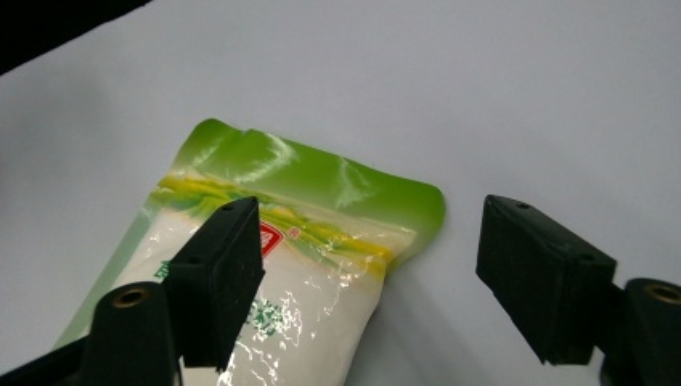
depth order the surface at x=23, y=340 vs the surface at x=632, y=225 - farther:
The surface at x=23, y=340
depth order the surface at x=481, y=68 vs the surface at x=450, y=362 - farther:
The surface at x=481, y=68
depth order the surface at x=148, y=307 vs the surface at x=660, y=39 - farther:
The surface at x=660, y=39
